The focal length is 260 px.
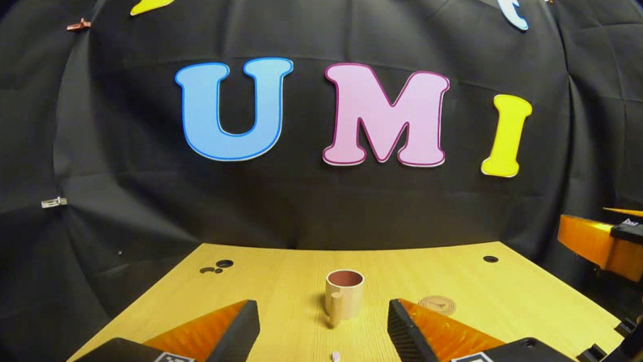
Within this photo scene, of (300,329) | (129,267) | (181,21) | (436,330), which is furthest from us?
(129,267)

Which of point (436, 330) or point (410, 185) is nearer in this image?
point (436, 330)

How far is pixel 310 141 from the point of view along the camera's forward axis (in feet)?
2.283

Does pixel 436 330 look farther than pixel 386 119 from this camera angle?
No

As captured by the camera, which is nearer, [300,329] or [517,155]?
[300,329]

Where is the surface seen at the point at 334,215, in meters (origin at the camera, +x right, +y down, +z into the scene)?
(0.039, 0.115, 0.765)

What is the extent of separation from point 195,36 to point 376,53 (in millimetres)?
536

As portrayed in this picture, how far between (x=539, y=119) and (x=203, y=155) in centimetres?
114.0

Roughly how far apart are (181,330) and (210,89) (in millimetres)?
696

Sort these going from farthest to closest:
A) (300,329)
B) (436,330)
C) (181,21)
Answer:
(181,21), (300,329), (436,330)

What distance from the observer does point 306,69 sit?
641mm

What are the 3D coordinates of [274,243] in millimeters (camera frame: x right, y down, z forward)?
(-149, 223, 791)

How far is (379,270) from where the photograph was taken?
0.668m

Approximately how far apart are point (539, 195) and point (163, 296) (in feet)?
4.231

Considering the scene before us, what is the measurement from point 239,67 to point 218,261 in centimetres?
62.6

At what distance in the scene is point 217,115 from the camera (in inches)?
25.71

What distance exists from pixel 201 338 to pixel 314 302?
18.84 inches

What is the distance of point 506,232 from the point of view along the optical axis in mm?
802

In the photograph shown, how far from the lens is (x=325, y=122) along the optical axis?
0.682 m

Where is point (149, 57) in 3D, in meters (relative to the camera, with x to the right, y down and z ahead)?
(-0.544, -0.449, 0.600)

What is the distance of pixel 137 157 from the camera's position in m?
0.671

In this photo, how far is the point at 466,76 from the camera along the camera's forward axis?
64.4cm

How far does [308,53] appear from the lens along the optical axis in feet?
2.068
